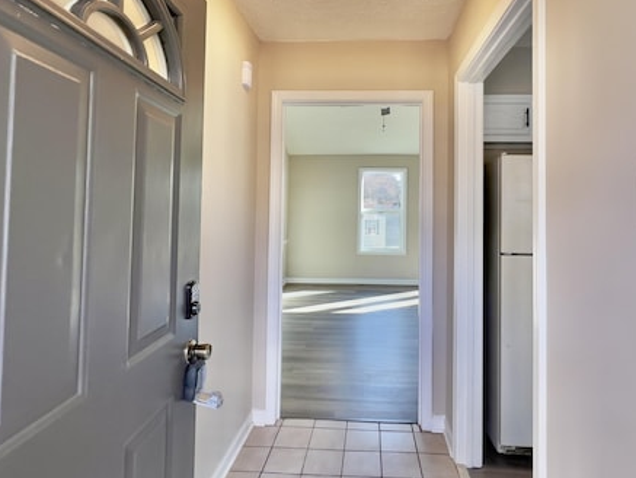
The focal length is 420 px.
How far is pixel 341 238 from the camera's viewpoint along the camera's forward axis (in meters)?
7.53

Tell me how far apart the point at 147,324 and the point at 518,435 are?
6.91 feet

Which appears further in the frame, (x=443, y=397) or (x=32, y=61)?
(x=443, y=397)

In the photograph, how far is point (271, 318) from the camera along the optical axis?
108 inches

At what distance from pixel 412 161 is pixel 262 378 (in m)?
5.28

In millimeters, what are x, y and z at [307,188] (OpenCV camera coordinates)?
(-157, -911, 7490)

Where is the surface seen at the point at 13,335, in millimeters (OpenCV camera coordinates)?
(-409, 127, 628)

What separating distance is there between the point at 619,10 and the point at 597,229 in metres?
0.44

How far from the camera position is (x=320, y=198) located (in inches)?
295

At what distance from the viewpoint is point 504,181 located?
2195 millimetres

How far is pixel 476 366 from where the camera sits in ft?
7.27

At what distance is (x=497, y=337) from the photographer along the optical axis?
231 cm

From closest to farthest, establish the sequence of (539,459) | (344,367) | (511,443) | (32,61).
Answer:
(32,61), (539,459), (511,443), (344,367)

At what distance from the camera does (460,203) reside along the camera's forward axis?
2195 mm

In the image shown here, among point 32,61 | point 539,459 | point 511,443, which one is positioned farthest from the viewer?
point 511,443

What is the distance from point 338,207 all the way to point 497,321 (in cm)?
531

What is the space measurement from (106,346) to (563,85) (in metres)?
1.16

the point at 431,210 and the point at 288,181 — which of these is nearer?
the point at 431,210

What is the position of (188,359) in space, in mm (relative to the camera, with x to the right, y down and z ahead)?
(-323, 298, 1144)

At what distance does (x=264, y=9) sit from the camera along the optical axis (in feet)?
7.29

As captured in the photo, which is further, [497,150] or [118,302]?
[497,150]

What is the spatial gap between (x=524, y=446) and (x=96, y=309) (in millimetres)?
2311

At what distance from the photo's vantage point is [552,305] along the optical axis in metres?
1.10
